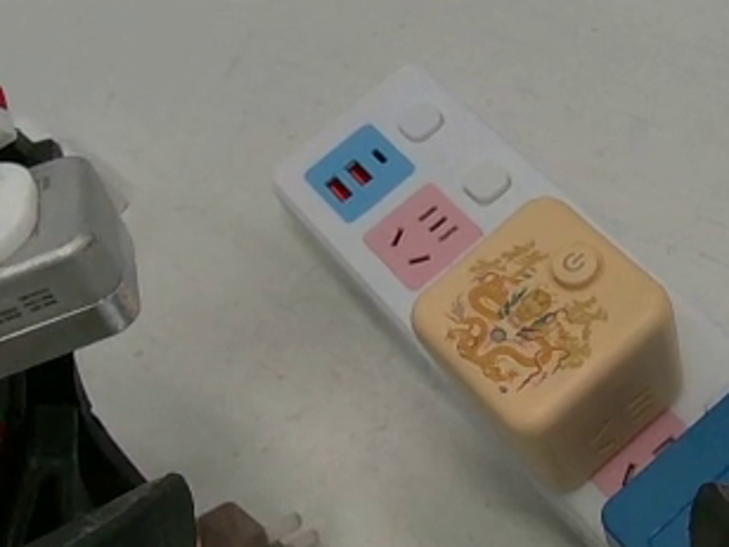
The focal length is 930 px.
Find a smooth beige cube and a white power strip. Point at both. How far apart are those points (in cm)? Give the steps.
Smooth beige cube: pixel (559, 335), depth ~ 24.5 cm
White power strip: pixel (408, 138), depth ~ 35.9 cm
Offset in the image plane ~ 9.7 cm
Depth offset = 35.9 - 24.5 = 11.4 cm
Total distance = sqrt(offset in the image plane**2 + depth offset**2) = sqrt(9.7**2 + 11.4**2) = 15.0 cm
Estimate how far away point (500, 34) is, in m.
0.41
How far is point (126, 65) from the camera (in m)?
0.46
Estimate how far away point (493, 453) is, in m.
0.33
